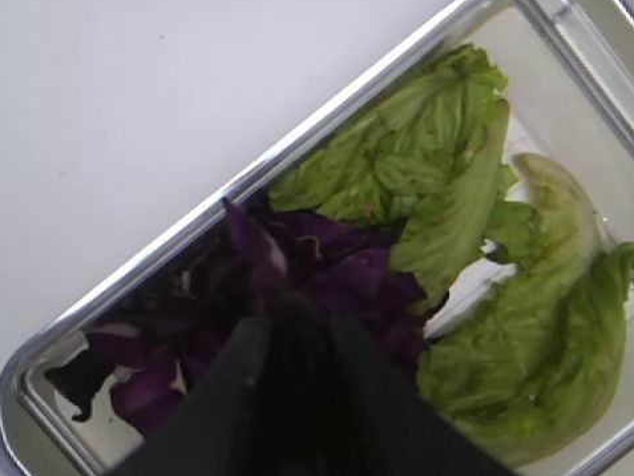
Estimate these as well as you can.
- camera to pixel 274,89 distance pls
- around 23.5 centimeters
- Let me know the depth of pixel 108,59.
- around 23.1 centimeters
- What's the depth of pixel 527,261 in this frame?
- around 23.7 centimeters
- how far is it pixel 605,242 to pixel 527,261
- around 2.7 centimeters
